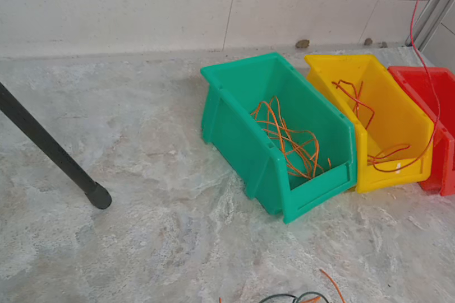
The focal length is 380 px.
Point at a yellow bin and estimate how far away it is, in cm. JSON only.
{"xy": [391, 121], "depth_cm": 50.6}
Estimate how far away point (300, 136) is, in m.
0.474
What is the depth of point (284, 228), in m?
0.410
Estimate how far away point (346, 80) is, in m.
0.496
